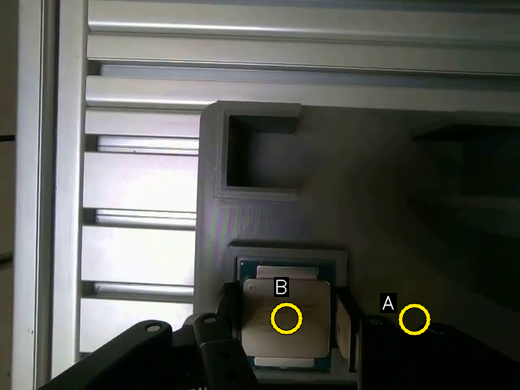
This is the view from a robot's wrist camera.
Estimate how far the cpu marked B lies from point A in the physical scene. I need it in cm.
7.0 cm
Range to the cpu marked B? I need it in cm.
15.5 cm
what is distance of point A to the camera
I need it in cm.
16.7 cm
